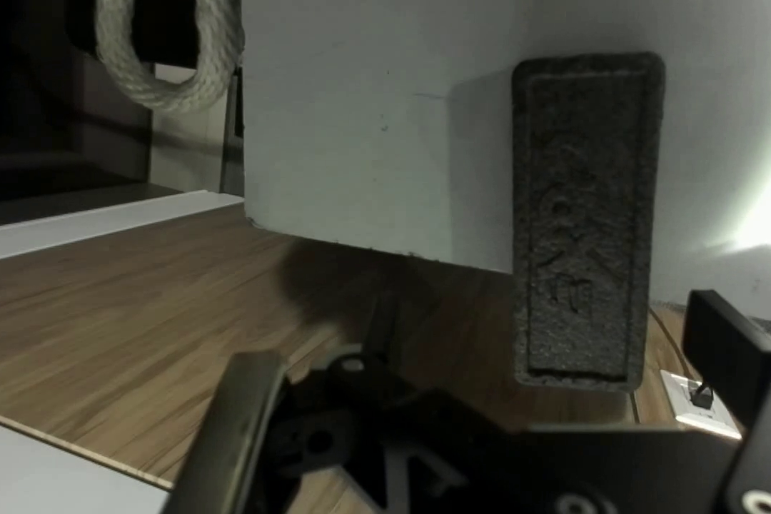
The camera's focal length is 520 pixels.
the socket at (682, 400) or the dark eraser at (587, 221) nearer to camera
the dark eraser
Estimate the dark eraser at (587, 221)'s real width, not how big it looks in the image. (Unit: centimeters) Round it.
about 5 centimeters
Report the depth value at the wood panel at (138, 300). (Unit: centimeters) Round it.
about 72 centimeters
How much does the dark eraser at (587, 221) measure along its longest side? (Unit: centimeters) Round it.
about 12 centimeters
